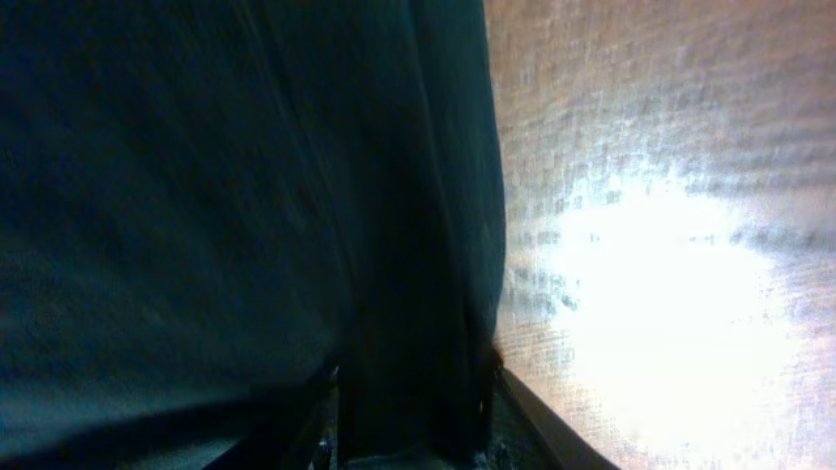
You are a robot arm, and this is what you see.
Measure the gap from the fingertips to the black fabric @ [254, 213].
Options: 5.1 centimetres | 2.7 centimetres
5.1 centimetres
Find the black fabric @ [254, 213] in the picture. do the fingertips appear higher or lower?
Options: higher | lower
lower
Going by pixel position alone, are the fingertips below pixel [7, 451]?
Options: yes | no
no
